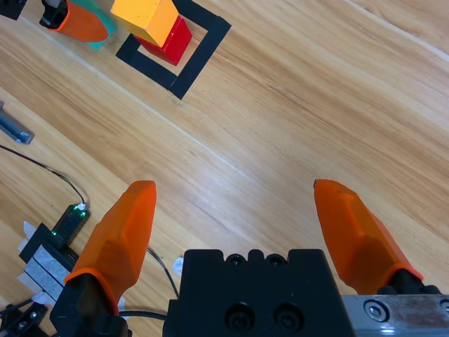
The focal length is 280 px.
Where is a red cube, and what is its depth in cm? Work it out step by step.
Pixel: (173, 48)
Endpoints: (151, 52), (191, 34)
Apparent size = sqrt((191 - 151)^2 + (52 - 34)^2) = 44 px
Actual size: about 4.9 cm
Distance from the camera = focal length * actual size / apparent size = 280 * 4.9 / 44 = 31.2 cm
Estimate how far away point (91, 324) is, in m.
0.077
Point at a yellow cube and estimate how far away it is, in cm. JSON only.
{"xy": [150, 19], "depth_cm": 24.4}
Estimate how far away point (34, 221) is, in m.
0.350
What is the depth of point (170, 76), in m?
0.323
